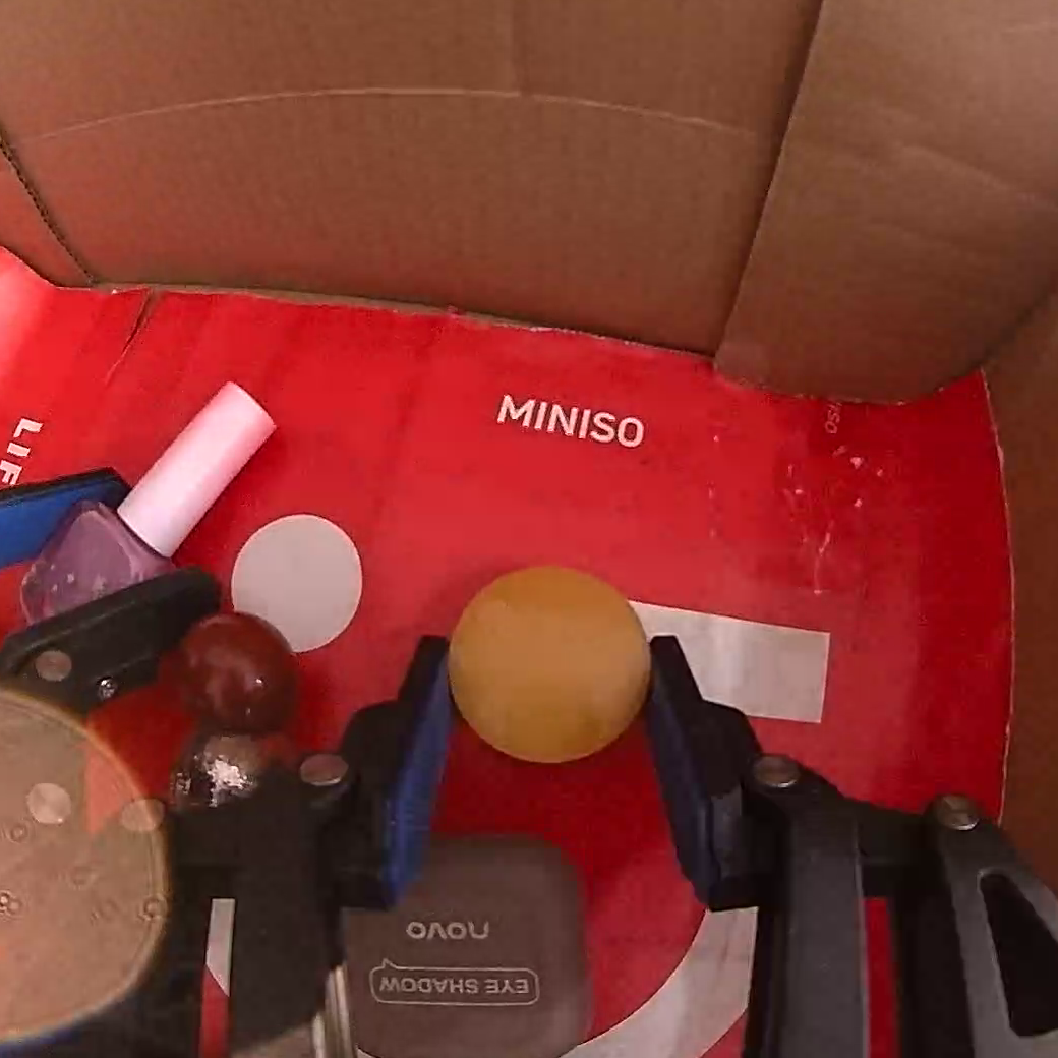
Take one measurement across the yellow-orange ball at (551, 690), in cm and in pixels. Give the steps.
Physical span ≈ 3.8 cm
Edge pixels: (538, 565), (559, 763)
Span in the image = sqrt((559 - 538)^2 + (763 - 565)^2) = 199 px
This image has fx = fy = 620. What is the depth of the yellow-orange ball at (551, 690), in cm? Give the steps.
Distance from the camera = focal length * physical span / span in the image = 620 * 3.8 / 199 = 11.8 cm
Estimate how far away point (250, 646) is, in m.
0.11
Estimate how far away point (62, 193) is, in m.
0.13
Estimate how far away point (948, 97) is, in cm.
6.9
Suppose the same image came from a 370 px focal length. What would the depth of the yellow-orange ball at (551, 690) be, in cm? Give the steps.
Distance from the camera = focal length * physical span / span in the image = 370 * 3.8 / 199 = 7.1 cm
